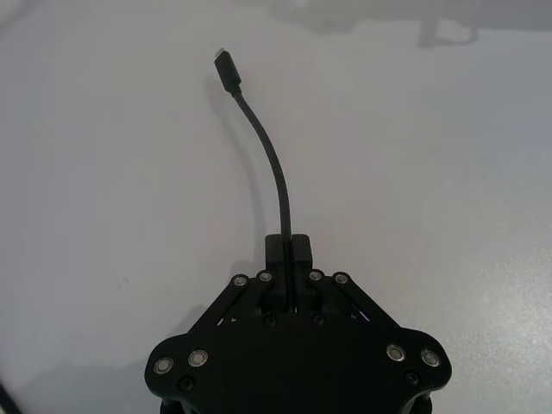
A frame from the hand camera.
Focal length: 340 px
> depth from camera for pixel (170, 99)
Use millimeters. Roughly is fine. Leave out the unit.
252
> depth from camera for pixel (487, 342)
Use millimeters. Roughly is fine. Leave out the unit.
177
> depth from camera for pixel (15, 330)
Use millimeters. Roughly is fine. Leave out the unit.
178
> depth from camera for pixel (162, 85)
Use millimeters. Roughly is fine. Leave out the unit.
257
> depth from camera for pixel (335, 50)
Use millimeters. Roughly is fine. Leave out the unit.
281
